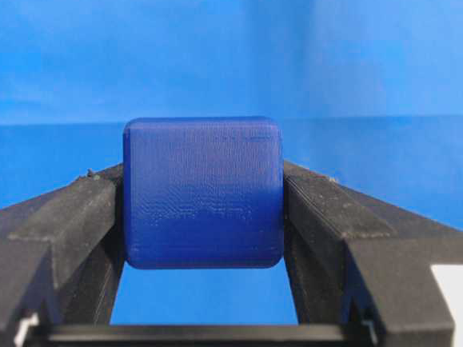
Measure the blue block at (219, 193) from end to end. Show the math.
Real span ≈ 4.2 cm
Opposite edges: (124, 193), (282, 193)
Span in pixels = 282 - 124 = 158 px
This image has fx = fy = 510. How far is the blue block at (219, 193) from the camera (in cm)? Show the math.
Distance = focal length * real span / span in pixels = 510 * 4.2 / 158 = 13.6 cm
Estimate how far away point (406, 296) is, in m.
0.09
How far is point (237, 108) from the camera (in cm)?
39.2
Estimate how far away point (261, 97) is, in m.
0.39
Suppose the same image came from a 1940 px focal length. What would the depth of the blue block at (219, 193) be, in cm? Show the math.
Distance = focal length * real span / span in pixels = 1940 * 4.2 / 158 = 51.6 cm
